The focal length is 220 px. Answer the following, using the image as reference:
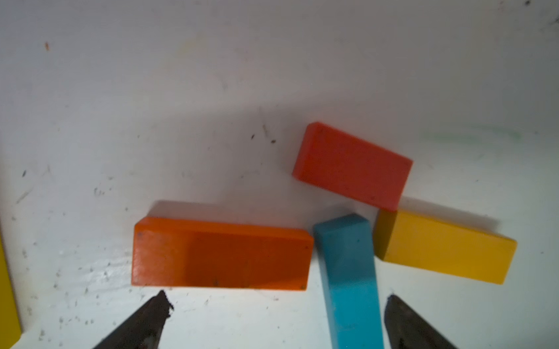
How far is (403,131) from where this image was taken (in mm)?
140

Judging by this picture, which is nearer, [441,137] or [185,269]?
[185,269]

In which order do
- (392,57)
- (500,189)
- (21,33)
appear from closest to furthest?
1. (21,33)
2. (392,57)
3. (500,189)

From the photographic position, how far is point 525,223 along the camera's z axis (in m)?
0.169

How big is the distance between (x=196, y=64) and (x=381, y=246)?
0.141 metres

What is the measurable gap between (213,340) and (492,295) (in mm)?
204

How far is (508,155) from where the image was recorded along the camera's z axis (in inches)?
6.22

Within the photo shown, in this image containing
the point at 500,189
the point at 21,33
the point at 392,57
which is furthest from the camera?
the point at 500,189

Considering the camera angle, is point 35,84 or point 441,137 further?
point 441,137

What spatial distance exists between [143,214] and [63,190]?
1.49 inches

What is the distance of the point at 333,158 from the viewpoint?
0.387ft

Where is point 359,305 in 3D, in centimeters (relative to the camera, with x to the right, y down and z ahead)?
(4.8, 7.4, 13.5)

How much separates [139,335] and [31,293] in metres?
0.085

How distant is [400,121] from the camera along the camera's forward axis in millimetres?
139

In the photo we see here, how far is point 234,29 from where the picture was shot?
0.112 m

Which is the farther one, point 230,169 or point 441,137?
point 441,137

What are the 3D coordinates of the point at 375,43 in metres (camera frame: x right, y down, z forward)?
(0.053, -0.068, 0.129)

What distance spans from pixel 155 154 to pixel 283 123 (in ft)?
0.226

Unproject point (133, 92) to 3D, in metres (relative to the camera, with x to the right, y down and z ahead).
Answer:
(-0.071, -0.037, 0.105)

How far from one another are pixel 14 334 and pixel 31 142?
9.0 cm

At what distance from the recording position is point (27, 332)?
4.29 inches

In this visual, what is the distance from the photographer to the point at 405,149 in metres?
0.142

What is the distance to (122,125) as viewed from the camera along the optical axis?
10.6 centimetres
